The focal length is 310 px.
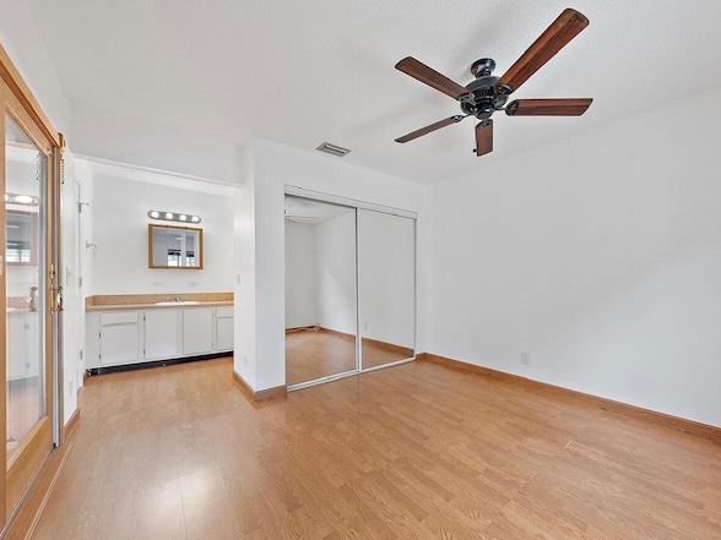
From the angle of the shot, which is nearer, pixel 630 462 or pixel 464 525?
pixel 464 525

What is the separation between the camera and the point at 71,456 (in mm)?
2091

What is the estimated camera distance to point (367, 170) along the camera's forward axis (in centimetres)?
400

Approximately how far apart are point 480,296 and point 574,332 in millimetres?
1101

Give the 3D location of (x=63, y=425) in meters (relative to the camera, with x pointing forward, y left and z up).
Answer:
(2.21, 2.14, -1.12)

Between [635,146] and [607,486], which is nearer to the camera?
[607,486]

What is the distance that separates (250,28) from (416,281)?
11.7 ft

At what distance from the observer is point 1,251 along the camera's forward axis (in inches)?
54.7

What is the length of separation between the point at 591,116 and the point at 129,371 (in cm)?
588

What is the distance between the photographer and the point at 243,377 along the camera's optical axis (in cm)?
337

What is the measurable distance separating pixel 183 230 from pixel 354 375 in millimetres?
3430

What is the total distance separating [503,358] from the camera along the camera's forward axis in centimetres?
368

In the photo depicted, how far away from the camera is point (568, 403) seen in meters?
3.02

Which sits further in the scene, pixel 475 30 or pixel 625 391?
pixel 625 391

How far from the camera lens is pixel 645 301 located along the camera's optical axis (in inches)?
105

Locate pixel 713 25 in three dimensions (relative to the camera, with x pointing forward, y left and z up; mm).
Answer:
(1745, -2027, 1408)

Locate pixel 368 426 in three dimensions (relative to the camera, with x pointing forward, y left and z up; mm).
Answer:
(2532, -68, -1304)

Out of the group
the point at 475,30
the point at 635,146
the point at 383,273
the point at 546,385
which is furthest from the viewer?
the point at 383,273

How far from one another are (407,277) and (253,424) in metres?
2.83

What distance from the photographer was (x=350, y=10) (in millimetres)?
1661

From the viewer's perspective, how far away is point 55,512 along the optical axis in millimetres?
1600

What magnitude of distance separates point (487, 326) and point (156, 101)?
4122 mm

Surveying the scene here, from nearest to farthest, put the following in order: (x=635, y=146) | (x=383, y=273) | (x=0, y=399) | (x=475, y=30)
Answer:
1. (x=0, y=399)
2. (x=475, y=30)
3. (x=635, y=146)
4. (x=383, y=273)
